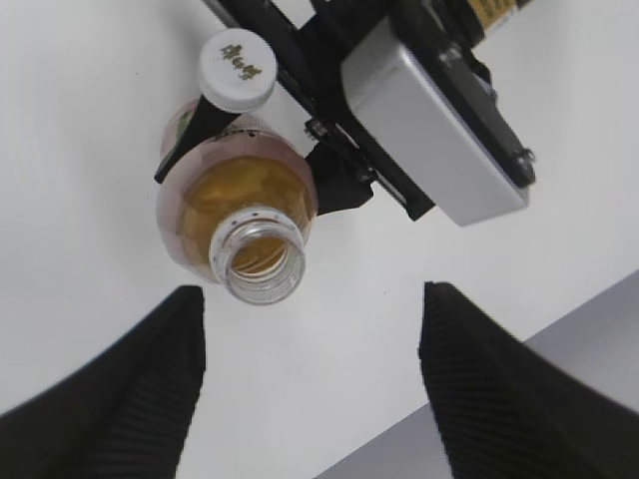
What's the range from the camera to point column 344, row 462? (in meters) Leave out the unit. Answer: 0.511
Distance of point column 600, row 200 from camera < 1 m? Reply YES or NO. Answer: YES.
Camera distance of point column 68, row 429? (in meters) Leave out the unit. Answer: 0.066
